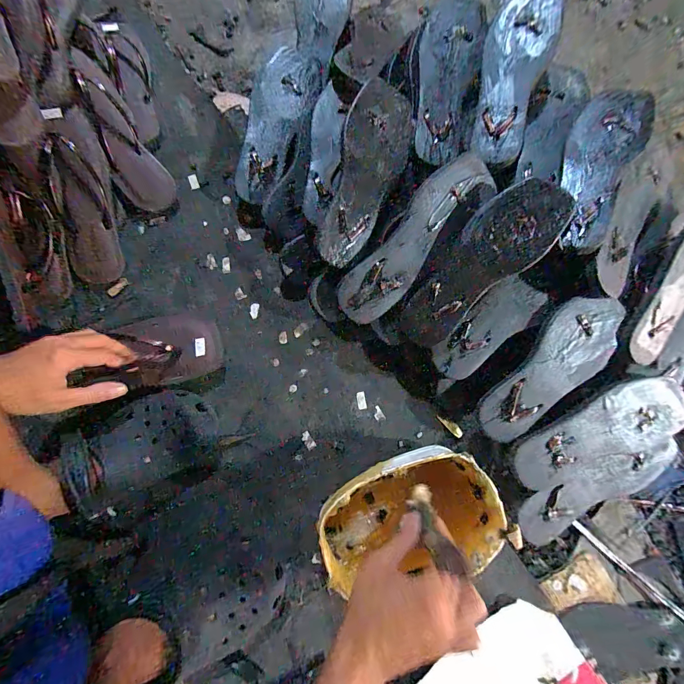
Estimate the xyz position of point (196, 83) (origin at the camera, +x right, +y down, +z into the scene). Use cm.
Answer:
(-24.2, -43.1, 60.0)

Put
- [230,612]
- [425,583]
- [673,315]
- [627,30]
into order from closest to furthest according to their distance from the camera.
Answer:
[425,583] → [230,612] → [673,315] → [627,30]

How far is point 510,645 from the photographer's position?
44.4 cm

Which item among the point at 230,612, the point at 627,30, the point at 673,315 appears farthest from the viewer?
the point at 627,30

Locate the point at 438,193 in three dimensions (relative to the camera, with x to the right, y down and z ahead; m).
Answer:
(0.121, -0.187, 0.453)

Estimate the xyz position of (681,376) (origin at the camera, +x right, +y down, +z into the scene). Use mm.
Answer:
(438, 44, 465)

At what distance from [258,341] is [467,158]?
36.1cm

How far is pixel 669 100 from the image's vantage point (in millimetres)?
609

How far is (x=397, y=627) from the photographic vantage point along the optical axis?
0.297 metres

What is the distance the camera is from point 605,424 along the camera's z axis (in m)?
0.438

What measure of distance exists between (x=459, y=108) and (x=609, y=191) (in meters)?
0.215

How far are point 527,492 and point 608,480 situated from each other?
0.111m

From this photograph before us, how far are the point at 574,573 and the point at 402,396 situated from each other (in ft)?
1.008

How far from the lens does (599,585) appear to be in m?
0.458

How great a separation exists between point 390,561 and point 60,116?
2.071ft

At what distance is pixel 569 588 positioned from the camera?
45.6 cm

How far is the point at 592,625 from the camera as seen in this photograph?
45.2 centimetres

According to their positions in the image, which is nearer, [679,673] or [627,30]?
[679,673]

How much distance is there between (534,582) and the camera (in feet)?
1.495

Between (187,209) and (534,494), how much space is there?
0.614 m

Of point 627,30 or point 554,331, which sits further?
point 627,30

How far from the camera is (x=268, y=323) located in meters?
0.506

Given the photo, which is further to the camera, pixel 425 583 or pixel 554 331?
pixel 554 331
